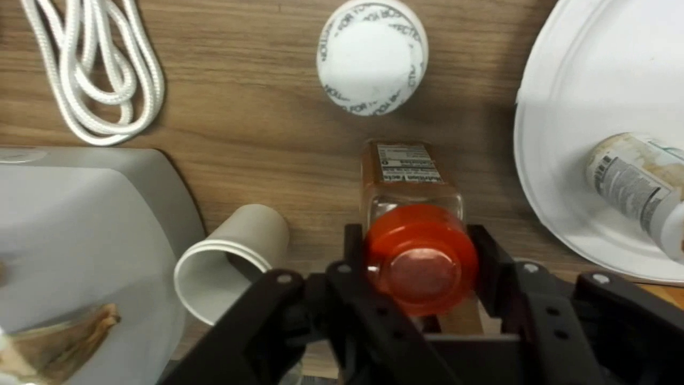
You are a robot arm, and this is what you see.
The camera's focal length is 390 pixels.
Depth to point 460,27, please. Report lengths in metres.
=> 0.210 metres
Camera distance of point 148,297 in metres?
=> 0.214 metres
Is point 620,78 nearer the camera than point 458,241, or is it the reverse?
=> Point 458,241
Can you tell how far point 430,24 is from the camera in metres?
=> 0.211 metres
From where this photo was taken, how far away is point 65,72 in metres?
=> 0.223 metres
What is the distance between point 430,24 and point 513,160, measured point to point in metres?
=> 0.094 metres
